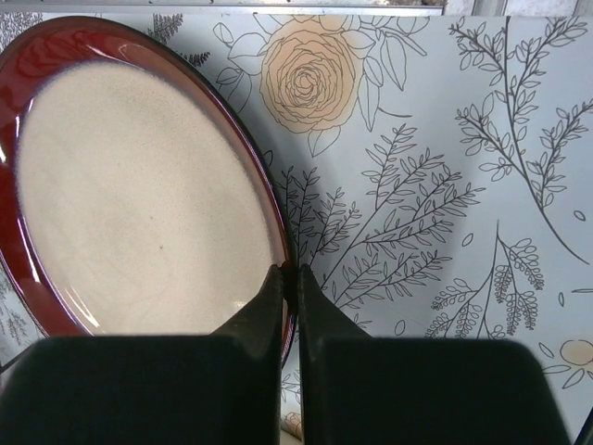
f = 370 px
The red-rimmed plate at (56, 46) sits 0.140 metres from the gripper's fingertips.
